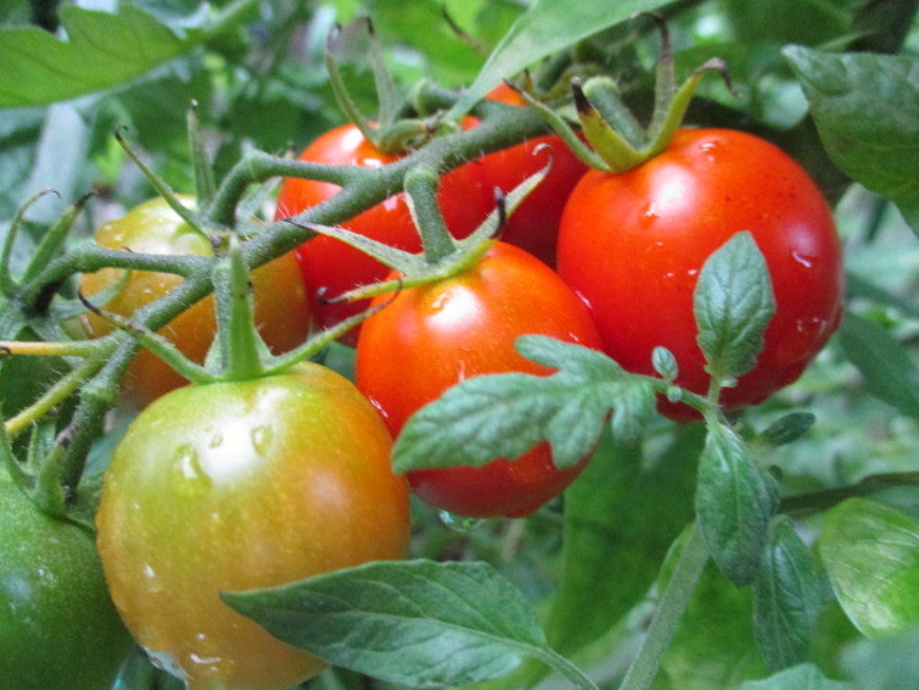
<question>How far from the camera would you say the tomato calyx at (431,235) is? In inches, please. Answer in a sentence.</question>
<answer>The tomato calyx at (431,235) is at a depth of 6.2in.</answer>
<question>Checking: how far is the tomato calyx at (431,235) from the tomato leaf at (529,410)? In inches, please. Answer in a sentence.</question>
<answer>The segment joining the tomato calyx at (431,235) and the tomato leaf at (529,410) has a length of 1.2in.</answer>
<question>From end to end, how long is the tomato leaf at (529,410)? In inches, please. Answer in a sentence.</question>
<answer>The object referred to as the tomato leaf at (529,410) is roughly 1.0in long.</answer>
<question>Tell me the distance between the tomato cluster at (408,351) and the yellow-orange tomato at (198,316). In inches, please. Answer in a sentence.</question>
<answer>The distance of the tomato cluster at (408,351) from the yellow-orange tomato at (198,316) is about 1.2in.</answer>
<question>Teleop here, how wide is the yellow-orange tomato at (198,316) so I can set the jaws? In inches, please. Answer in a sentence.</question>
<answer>The breadth of the yellow-orange tomato at (198,316) is about 1.1in.</answer>
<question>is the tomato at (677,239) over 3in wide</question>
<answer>No.</answer>
